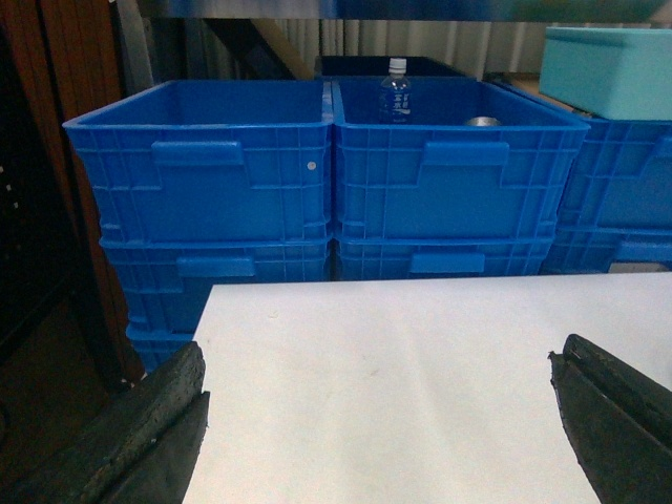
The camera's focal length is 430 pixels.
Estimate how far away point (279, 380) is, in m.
0.43
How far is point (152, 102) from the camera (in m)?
0.71
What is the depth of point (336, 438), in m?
0.37
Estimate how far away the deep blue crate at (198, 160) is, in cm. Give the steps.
Actual size ≈ 29.2 cm
Edge pixels: (84, 162), (329, 159)
Size in pixels = √((329 − 84)² + (162 − 159)²) = 245 px
Depth = focal length × actual size ÷ size in pixels = 430 × 29.2 ÷ 245 = 51.2 cm
